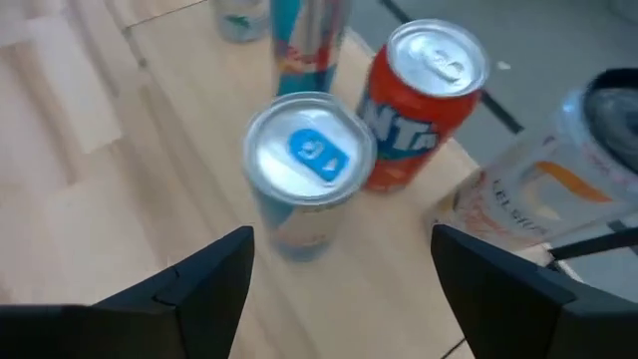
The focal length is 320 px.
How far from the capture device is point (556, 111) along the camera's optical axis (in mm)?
138

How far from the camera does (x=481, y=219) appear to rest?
0.626 ft

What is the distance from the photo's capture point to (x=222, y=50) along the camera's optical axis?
1.069 ft

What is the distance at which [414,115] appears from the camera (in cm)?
17.4

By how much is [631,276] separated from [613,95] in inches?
62.25

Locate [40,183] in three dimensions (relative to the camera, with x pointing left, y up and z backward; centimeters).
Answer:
(25.8, -0.3, -30.0)

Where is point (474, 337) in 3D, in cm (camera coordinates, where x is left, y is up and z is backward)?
(-4.1, -4.1, -8.4)

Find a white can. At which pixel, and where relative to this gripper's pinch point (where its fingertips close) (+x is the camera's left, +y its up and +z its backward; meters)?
(559, 189), offset (-0.094, 0.015, -0.029)

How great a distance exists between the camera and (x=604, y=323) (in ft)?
0.17

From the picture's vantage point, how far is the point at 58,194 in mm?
297

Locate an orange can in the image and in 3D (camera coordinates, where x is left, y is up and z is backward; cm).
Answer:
(424, 100), at (-5.6, 4.2, -16.7)

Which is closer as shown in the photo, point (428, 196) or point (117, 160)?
point (428, 196)

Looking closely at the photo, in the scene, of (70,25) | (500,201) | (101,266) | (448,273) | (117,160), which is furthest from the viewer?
(70,25)

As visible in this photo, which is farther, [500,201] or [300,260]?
[300,260]

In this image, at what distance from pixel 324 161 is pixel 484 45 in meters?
1.87

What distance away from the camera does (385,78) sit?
175 mm

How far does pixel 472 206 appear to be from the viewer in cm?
19.7

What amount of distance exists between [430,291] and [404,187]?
0.274 feet

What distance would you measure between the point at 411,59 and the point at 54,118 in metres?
0.35
